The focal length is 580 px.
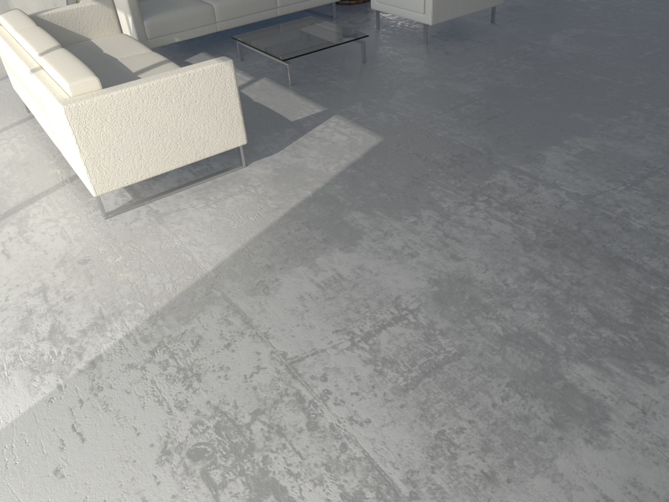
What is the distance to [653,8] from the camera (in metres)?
4.87

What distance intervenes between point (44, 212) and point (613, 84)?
3398mm

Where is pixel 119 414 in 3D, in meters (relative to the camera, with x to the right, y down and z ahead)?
(-0.68, 0.52, 1.84)

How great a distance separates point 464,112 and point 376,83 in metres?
0.76

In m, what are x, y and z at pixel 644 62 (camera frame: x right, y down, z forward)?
(2.09, -1.27, 3.91)

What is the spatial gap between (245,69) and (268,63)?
191mm

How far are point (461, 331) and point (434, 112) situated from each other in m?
1.86

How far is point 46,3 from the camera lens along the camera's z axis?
15.2ft

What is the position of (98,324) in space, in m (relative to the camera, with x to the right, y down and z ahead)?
(-0.89, 0.28, 2.18)

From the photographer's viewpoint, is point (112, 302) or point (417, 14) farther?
point (417, 14)

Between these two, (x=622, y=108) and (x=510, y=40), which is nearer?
(x=622, y=108)

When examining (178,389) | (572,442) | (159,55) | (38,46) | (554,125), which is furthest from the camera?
(159,55)

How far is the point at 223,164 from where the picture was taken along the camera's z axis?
3.16 meters

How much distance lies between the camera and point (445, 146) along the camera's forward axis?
3.14m

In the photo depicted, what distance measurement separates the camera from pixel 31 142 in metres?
3.57

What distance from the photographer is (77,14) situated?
3865 mm

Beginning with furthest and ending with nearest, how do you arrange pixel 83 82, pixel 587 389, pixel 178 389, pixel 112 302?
pixel 83 82 > pixel 112 302 > pixel 178 389 > pixel 587 389

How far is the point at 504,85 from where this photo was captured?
12.3 ft

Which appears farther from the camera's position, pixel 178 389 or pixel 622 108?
pixel 622 108

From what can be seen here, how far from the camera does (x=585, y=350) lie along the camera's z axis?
6.27 ft

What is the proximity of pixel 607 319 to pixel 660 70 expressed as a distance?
2.55m

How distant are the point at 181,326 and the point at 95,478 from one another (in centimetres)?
62

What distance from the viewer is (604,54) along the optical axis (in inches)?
161
